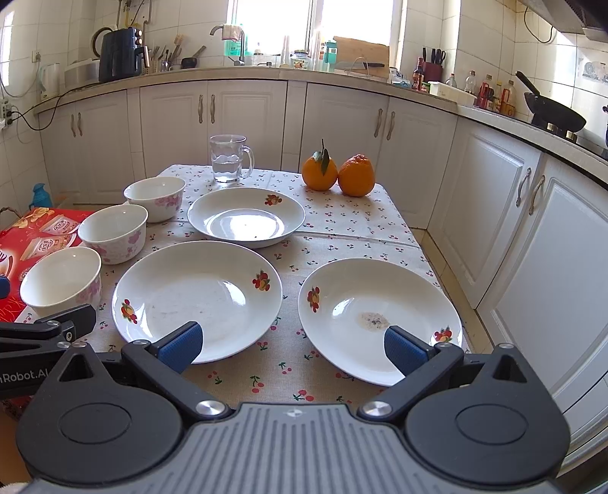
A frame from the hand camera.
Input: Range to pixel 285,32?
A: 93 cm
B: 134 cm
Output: B: 134 cm
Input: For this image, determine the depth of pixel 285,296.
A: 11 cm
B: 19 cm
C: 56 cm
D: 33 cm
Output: D: 33 cm
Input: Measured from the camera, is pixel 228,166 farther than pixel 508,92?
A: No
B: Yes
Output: A: No
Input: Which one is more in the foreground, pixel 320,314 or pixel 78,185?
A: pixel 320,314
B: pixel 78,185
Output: A: pixel 320,314
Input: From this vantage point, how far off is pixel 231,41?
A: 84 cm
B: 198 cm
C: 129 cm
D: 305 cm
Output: C: 129 cm
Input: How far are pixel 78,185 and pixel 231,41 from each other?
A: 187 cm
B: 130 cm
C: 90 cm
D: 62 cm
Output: B: 130 cm
